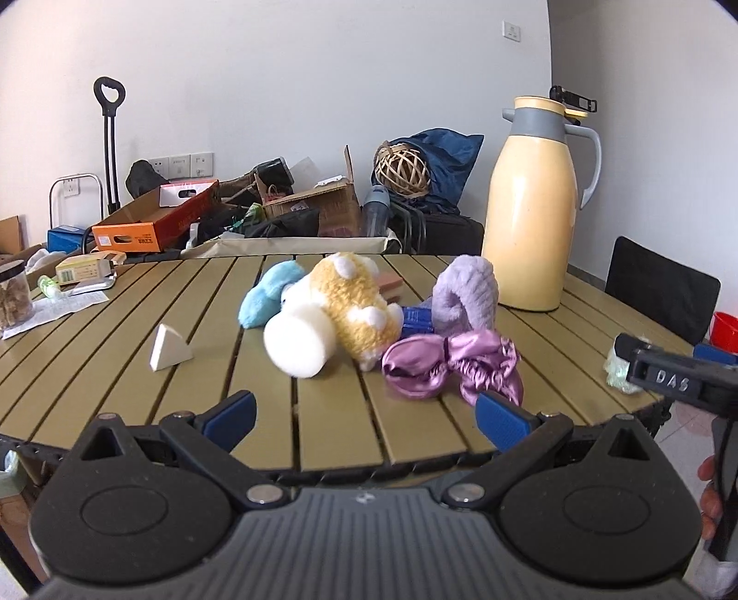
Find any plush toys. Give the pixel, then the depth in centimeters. <351, 309>, 29.1 cm
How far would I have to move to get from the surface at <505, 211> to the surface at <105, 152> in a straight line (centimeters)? 106.6 cm.
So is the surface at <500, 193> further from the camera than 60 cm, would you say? No.
